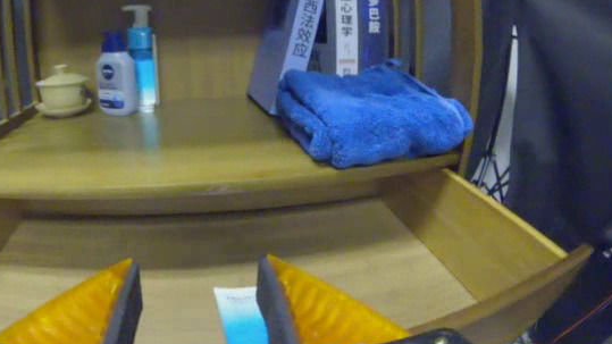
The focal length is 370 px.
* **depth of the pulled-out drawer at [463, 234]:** 35.7 cm
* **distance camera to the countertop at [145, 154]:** 34.2 cm
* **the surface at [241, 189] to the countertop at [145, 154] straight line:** 11.3 cm
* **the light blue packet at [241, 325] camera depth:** 30.1 cm
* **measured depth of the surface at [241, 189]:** 31.0 cm
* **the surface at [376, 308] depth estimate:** 32.8 cm
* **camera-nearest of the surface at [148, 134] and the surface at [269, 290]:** The surface at [269, 290]
